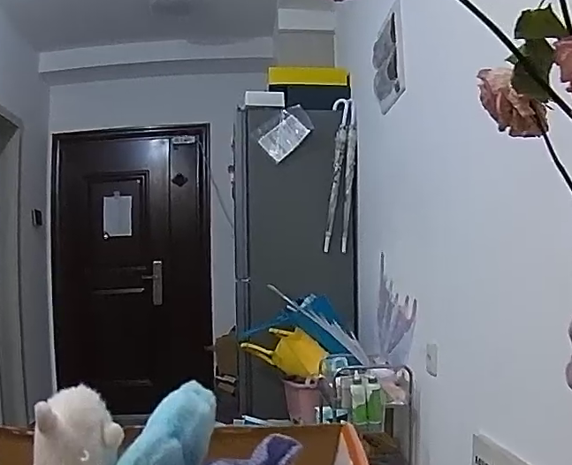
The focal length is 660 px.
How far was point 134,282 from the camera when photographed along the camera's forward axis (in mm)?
4646

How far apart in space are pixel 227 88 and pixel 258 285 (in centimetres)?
220.8

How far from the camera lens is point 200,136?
476.3cm

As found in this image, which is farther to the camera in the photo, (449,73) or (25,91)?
(25,91)

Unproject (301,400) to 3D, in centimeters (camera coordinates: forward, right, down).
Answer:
(254.4, 6.2, 66.0)

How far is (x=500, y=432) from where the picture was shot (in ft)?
4.165

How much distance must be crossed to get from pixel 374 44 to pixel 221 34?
208.8 cm

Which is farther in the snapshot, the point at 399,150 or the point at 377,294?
the point at 377,294

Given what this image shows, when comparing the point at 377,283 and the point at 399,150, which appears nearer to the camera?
the point at 399,150

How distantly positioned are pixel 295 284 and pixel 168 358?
1.950 m

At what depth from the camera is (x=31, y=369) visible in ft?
13.010

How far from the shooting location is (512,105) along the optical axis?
53.4 cm

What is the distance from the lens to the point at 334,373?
82.96 inches

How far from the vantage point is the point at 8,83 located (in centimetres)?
388.8

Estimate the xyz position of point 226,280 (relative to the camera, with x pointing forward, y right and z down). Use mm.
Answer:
(4687, -421, 339)

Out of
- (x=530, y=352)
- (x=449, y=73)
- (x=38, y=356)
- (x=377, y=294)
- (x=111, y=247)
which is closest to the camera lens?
(x=530, y=352)

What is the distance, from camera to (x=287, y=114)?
121.28 inches

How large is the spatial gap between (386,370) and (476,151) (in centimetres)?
81.8

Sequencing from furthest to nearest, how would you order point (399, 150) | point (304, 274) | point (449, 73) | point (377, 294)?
point (304, 274) → point (377, 294) → point (399, 150) → point (449, 73)

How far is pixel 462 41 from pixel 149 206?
346.5cm

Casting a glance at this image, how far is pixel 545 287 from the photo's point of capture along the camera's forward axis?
1109 mm

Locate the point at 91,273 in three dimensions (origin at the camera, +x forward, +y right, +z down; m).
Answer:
(4.629, -1.401, 0.259)

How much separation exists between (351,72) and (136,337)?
2524 mm
